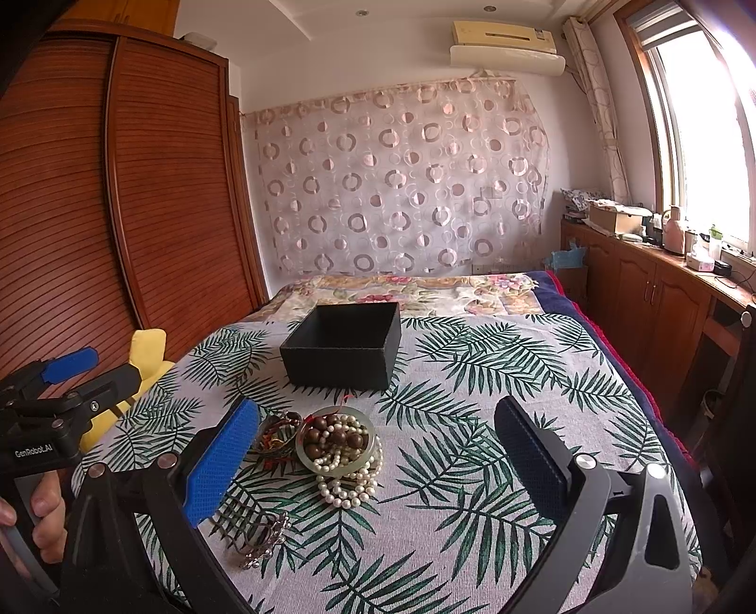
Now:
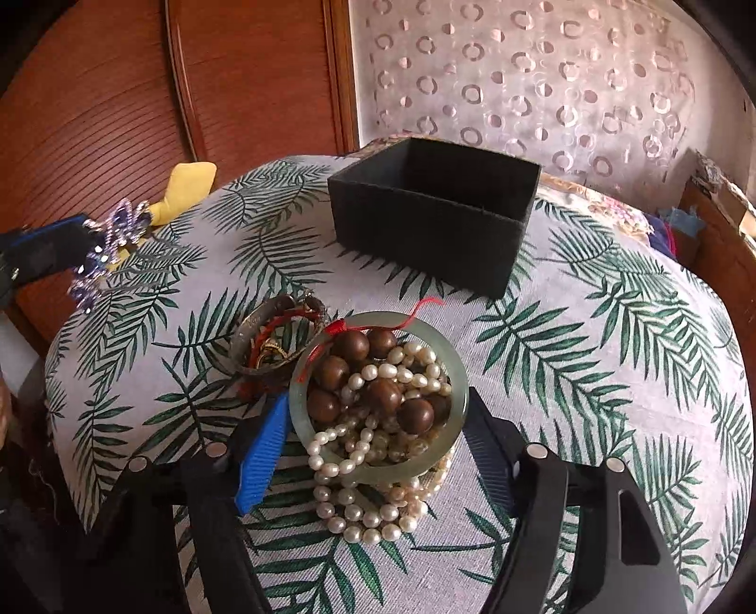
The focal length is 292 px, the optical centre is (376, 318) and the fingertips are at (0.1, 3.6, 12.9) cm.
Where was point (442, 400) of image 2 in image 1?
[365, 436]
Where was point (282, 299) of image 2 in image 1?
[272, 418]
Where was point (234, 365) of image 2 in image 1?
[257, 454]
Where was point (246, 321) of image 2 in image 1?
[255, 432]
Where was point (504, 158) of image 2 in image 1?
[377, 306]
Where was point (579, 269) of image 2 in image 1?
[436, 356]
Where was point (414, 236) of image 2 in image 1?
[332, 370]
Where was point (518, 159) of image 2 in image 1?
[386, 301]
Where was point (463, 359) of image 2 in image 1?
[374, 421]
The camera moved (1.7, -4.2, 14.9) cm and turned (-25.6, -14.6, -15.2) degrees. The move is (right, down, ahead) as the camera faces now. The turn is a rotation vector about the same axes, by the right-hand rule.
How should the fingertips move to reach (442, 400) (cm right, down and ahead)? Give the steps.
Same point in image 1: (365, 436)
Lens distortion: small
Corrected for the turn = (365, 436) rotated by (25.6, 14.6, 15.2) degrees = (427, 304)
Parallax in y = 304 - 400 = -96 px
Pixels from centre = 304 - 318 = -14 px
Depth = (focal length * move down - pixels from centre * move ahead) / parallax = (292 * (-4.2) - (-14) * 14.9) / (-96) = (-1226.4 - (-208.6)) / (-96) = -1017.8 / (-96) = 10.6 cm
Right of the camera ≈ 2.5 cm
Down from the camera ≈ 3.1 cm
Offset = (right, down, depth) - fingertips = (2.5, 3.1, 10.6) - (0.1, 3.6, 12.9) = (2.4, -0.5, -2.3) cm
Would the fingertips close on that exact spot? maybe
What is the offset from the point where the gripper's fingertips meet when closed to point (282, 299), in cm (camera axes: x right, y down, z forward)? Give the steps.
Same point in image 1: (272, 418)
Lens distortion: too large to triangulate
Depth ≈ 17.1 cm
Right of the camera ≈ -5.8 cm
Down from the camera ≈ -1.2 cm
Offset = (right, down, depth) - fingertips = (-5.8, -1.2, 17.1) - (0.1, 3.6, 12.9) = (-5.9, -4.8, 4.2) cm
Would the fingertips close on that exact spot? no
